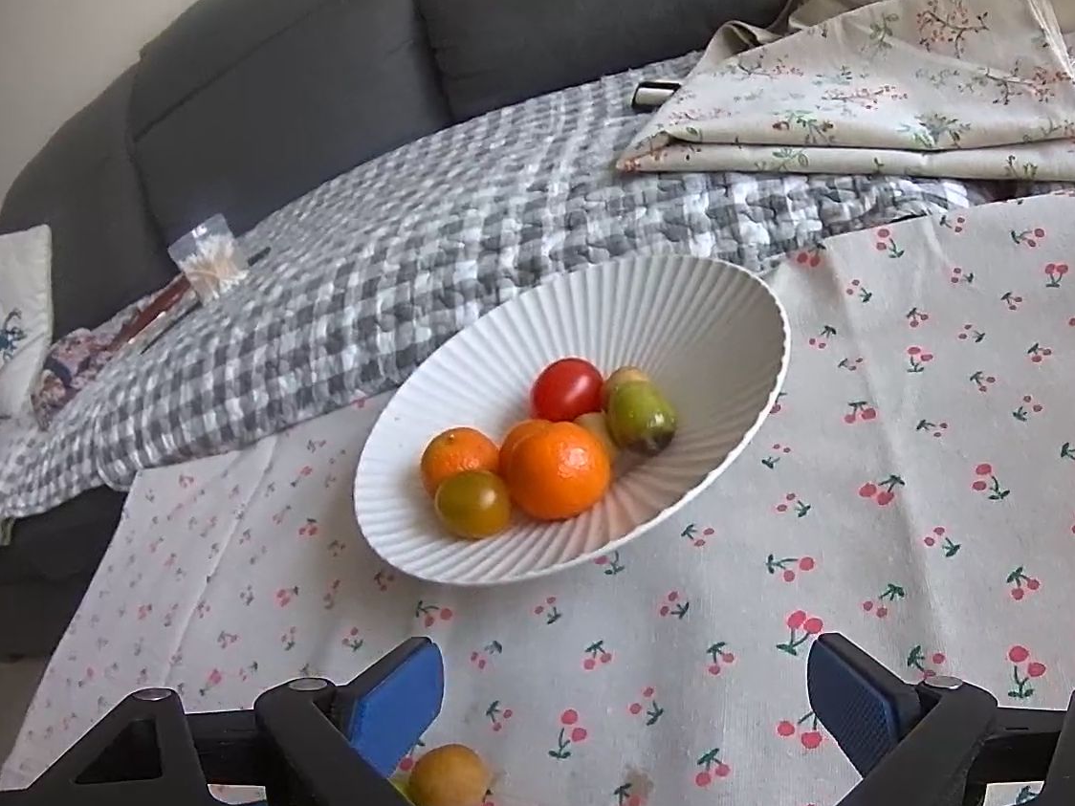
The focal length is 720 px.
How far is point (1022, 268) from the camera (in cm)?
30.6
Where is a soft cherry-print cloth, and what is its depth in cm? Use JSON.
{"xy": [1053, 450], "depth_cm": 24.0}
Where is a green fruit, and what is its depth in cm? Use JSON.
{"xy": [644, 421], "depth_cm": 29.8}
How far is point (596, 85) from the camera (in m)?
0.743
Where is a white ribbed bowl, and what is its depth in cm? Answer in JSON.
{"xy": [702, 325], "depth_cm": 34.3}
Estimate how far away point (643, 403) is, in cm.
30.0
